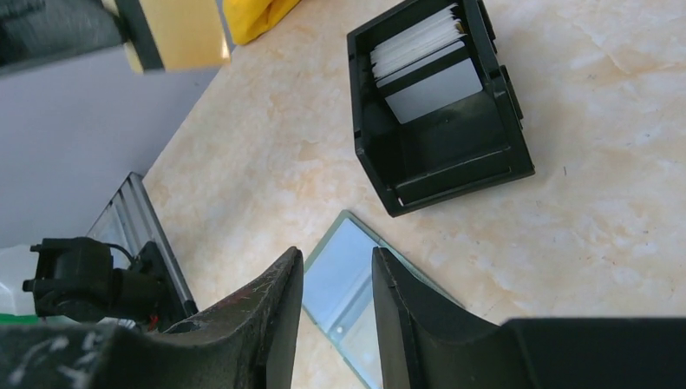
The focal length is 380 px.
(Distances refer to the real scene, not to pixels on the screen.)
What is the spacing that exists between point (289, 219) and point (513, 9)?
0.317 meters

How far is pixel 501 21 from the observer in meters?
0.366

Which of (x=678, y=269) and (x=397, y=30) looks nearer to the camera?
(x=678, y=269)

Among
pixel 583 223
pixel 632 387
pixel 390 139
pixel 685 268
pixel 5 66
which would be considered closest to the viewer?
pixel 632 387

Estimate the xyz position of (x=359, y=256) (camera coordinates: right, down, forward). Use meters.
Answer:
(0.016, 0.058, 0.351)

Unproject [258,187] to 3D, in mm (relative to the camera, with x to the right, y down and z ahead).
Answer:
(-110, -9, 490)

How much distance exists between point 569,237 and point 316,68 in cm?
37.4

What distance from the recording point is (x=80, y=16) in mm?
161

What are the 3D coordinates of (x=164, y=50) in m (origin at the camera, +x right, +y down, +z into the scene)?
(-0.078, -0.063, 0.166)

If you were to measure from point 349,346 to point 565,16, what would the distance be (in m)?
0.348

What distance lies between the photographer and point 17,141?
23.50 inches

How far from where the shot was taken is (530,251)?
275 millimetres

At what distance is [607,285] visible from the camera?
241mm

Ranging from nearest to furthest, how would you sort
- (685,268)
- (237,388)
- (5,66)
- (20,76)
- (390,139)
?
(237,388)
(5,66)
(685,268)
(390,139)
(20,76)

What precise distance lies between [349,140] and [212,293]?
25.6 cm

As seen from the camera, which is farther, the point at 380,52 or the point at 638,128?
the point at 380,52

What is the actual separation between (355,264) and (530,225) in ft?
0.505

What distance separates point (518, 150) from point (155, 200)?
0.581 metres

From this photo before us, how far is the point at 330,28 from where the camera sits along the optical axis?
0.525m

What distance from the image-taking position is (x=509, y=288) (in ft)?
0.901

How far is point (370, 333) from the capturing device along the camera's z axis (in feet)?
1.040

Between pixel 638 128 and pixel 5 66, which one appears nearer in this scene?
pixel 5 66

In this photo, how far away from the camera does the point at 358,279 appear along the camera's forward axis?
341mm
